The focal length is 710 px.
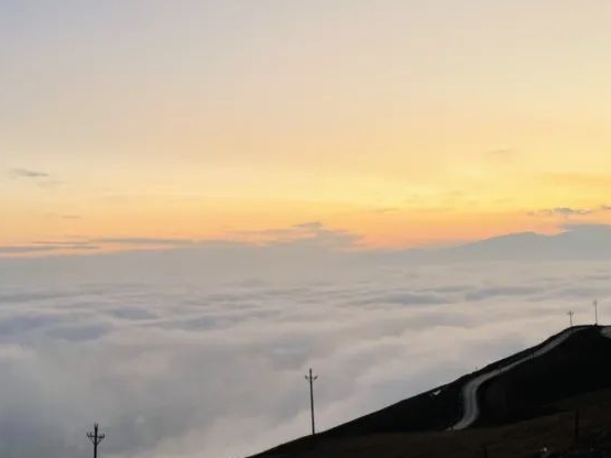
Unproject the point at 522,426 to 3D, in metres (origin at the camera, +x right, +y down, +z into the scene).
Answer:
(16.43, 15.25, 55.16)

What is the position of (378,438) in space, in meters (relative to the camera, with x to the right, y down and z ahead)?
(6.81, 20.13, 67.70)

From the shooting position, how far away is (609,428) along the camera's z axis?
1215 inches

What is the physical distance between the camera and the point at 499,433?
5484 centimetres

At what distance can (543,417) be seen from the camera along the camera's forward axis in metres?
58.4

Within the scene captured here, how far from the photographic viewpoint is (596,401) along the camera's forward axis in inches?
2456

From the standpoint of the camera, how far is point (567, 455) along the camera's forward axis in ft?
99.3

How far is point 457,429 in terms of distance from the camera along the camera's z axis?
220 ft

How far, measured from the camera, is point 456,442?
5509cm

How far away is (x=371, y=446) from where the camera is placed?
63533mm

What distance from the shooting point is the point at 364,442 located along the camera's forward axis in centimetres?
6736
